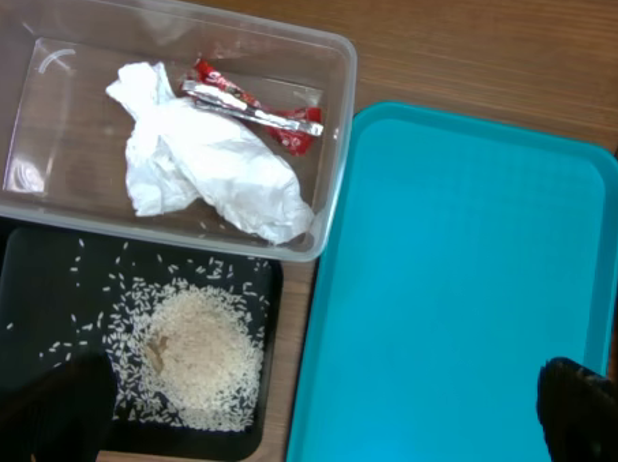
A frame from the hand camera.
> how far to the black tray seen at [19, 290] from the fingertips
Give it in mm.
roughly 423 millimeters
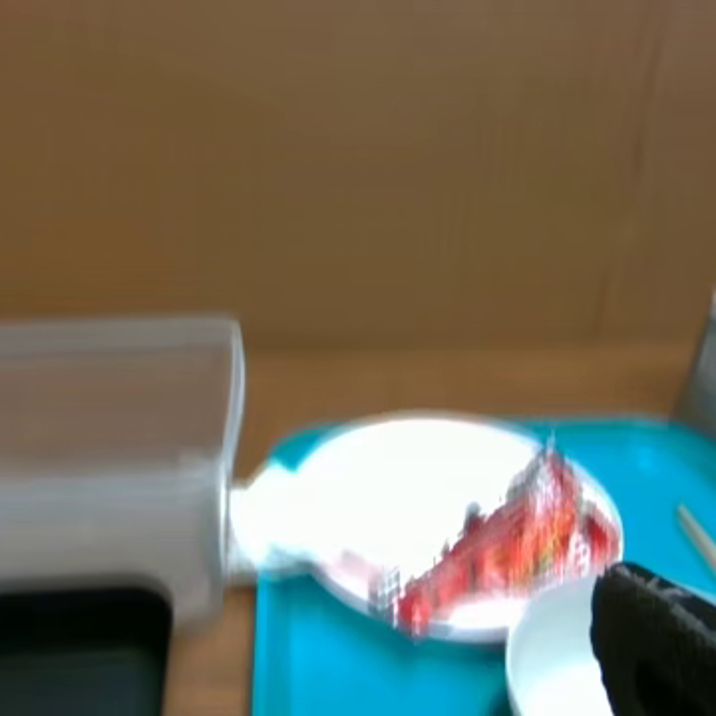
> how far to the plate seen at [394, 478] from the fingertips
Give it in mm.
roughly 342 millimeters
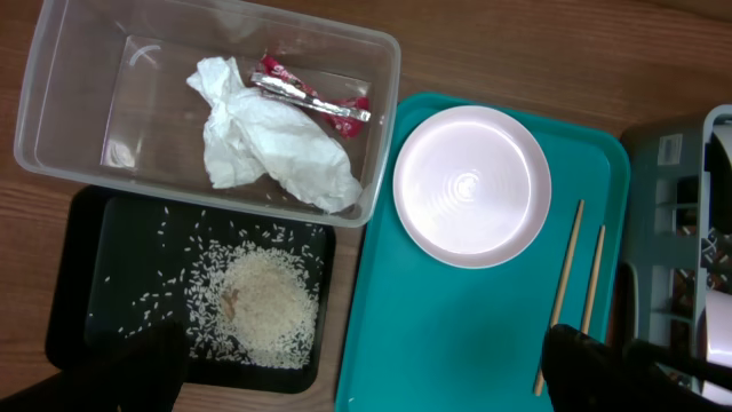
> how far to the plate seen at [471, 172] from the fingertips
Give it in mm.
roughly 378 millimeters
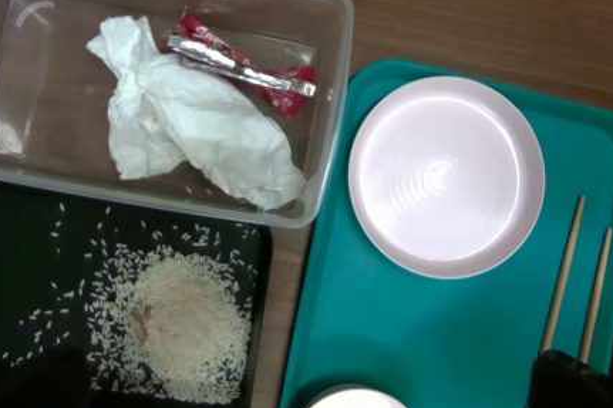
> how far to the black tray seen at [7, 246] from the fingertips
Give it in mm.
roughly 413 millimeters
